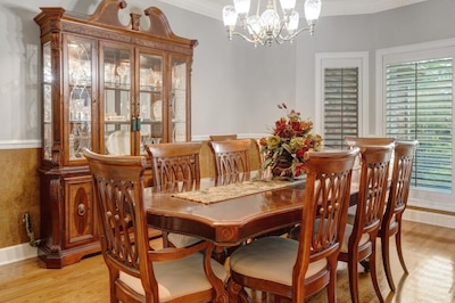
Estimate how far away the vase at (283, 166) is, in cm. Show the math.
Edges: (282, 152), (282, 177)
Physical size ≈ 17.7 cm
Size in pixels = 177 - 152 = 25 px
Focal length ≈ 380 px
Depth = focal length * physical size / size in pixels = 380 * 17.7 / 25 = 269.0 cm
